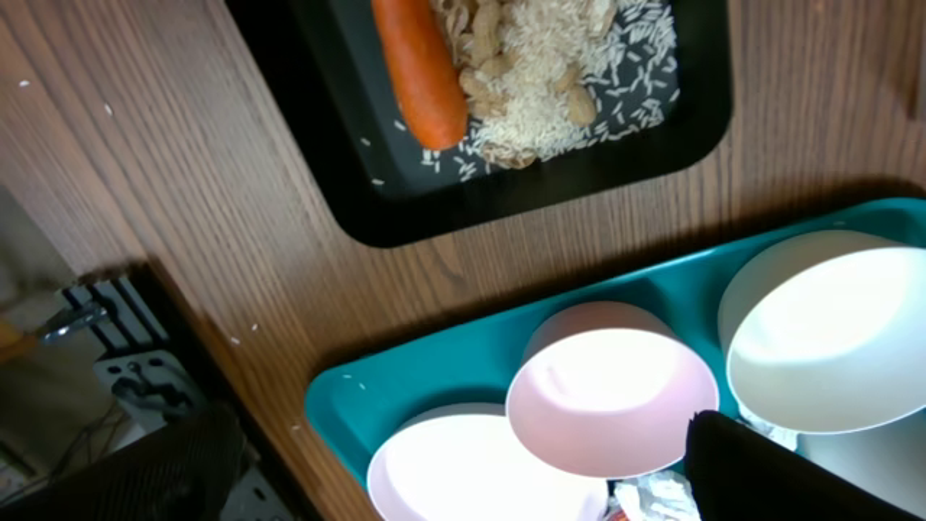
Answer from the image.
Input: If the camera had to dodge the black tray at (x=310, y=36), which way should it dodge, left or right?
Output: right
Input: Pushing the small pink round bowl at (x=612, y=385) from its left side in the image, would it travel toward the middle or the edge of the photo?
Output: the edge
